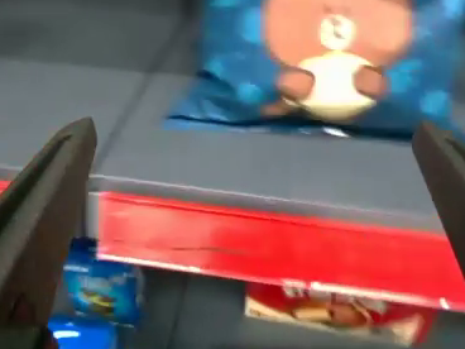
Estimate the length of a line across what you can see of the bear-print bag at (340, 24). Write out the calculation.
True span ≈ 17.0 cm
Edge pixels: (202, 21), (461, 28)
Apparent span = √((461 - 202)² + (28 - 21)²) = 259 px
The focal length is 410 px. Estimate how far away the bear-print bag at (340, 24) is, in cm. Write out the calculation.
Depth = focal length × true span / apparent span = 410 × 17.0 / 259 = 26.9 cm
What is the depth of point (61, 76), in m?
0.350
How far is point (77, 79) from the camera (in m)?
0.349
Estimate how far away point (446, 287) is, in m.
0.237
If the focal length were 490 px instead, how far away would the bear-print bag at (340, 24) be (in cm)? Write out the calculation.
Depth = focal length × true span / apparent span = 490 × 17.0 / 259 = 32.2 cm
